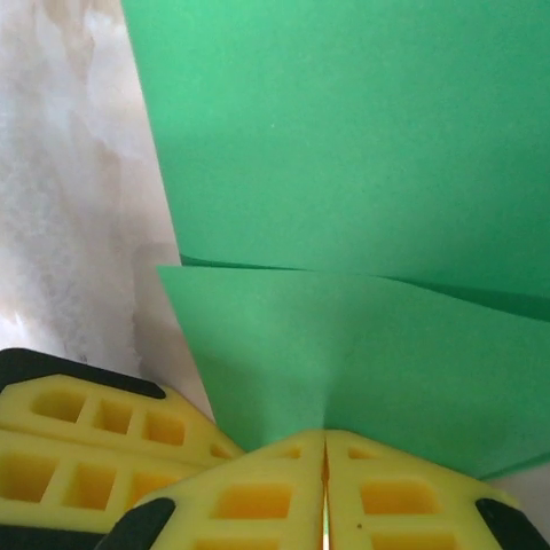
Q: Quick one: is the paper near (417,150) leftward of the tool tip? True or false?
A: False.
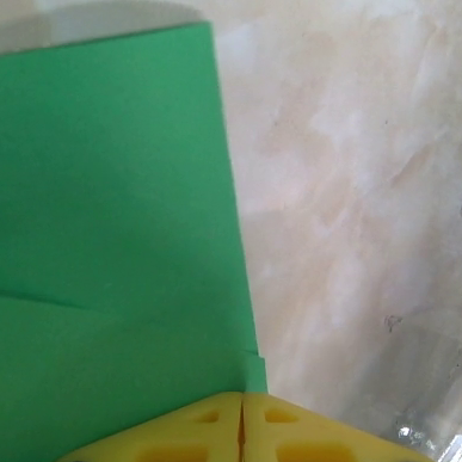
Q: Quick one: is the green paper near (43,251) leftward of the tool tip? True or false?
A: True.
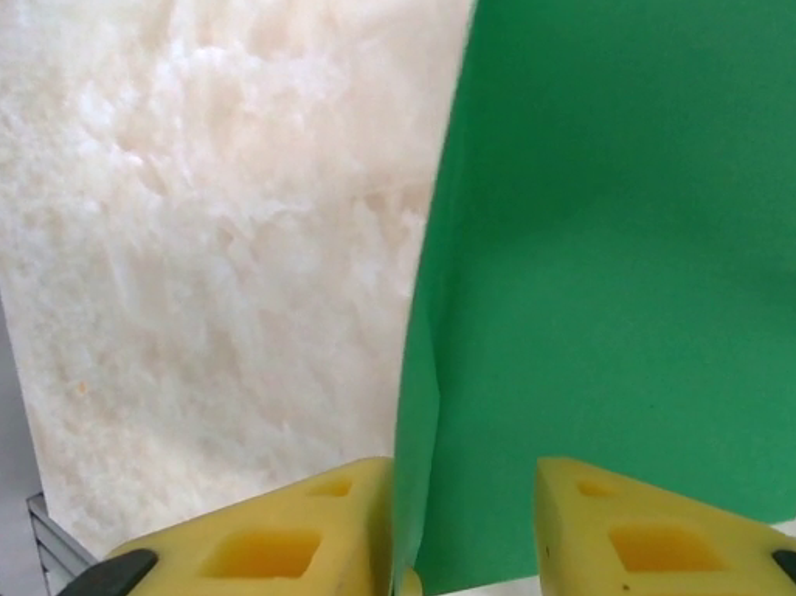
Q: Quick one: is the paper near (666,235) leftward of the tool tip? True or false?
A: False.
